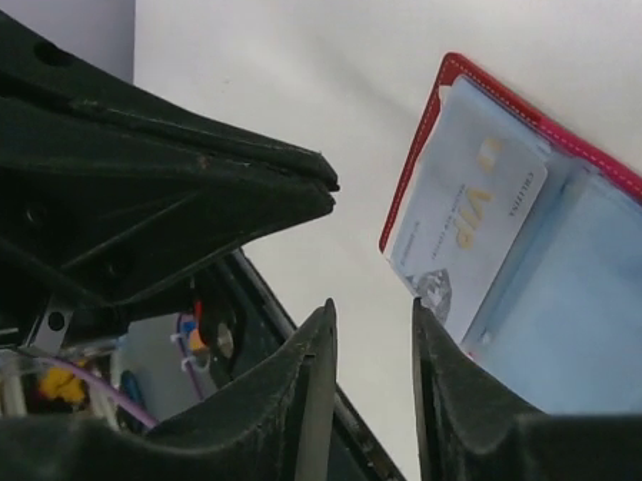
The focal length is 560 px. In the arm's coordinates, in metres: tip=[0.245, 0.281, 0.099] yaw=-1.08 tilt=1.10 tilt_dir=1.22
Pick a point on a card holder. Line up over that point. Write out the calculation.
Card holder: pixel (619, 305)
Going straight down, the gripper lands at: (549, 281)
Gap right in the picture ≈ 0.027 m
Gap up in the picture ≈ -0.003 m
Picture right, in the arm's axes = (cos(yaw), sin(yaw)) = (cos(-1.08), sin(-1.08)) = (0.471, -0.882)
Picture up, in the arm's axes = (-sin(yaw), cos(yaw)) = (0.882, 0.471)
Move = gap right * picture right + gap up * picture up = 0.027 * (0.471, -0.882) + (-0.003) * (0.882, 0.471) = (0.010, -0.025) m
Target = tip + move = (0.245, 0.281) + (0.010, -0.025) = (0.255, 0.256) m
Distance to move = sqrt(0.010^2 + (-0.025)^2) = 0.027 m
Lined up before the move (within 0.02 m)? 0.027 >= 0.02, so no
